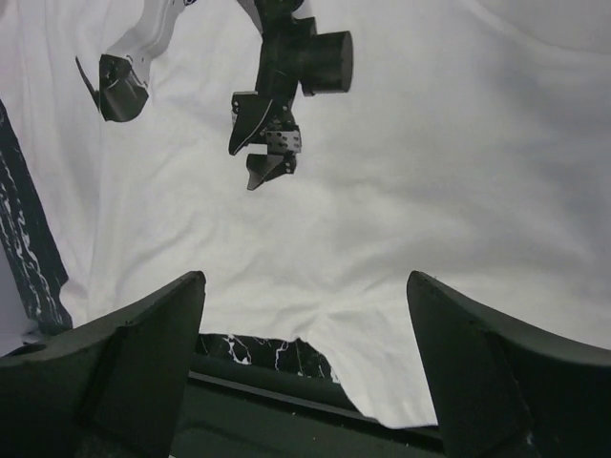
Estimate the distance between the camera and pixel column 434, row 14. Measure in m. -> 0.20 meters
How far is pixel column 211, row 41 to pixel column 117, row 284 in m? -> 0.31 meters
Of pixel column 52, row 442 and pixel column 462, row 259, which lies nearer to the camera? -> Pixel column 52, row 442
